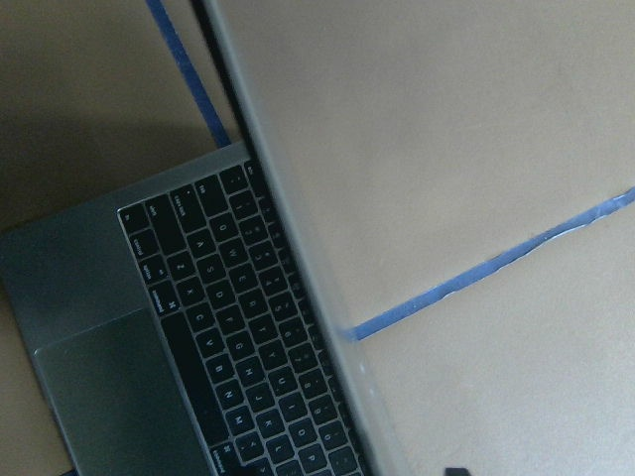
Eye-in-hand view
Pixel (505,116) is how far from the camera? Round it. 33 cm.
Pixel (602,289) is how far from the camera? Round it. 33 cm.
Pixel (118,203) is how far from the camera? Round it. 33 cm.
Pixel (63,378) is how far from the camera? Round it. 32 cm.
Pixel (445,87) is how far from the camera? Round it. 33 cm.
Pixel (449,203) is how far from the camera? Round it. 33 cm.
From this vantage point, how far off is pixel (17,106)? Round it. 33 cm.
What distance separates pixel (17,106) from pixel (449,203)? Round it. 32 cm.
